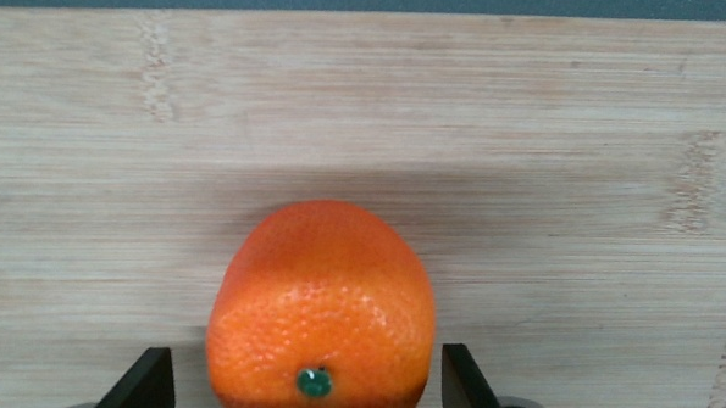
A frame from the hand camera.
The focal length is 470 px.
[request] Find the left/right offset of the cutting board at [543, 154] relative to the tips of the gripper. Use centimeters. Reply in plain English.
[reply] For the cutting board: 8.0 cm right.
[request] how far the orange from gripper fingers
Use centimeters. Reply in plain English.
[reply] 5.9 cm, roughly.
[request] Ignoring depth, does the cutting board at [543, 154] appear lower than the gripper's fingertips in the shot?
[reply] No.
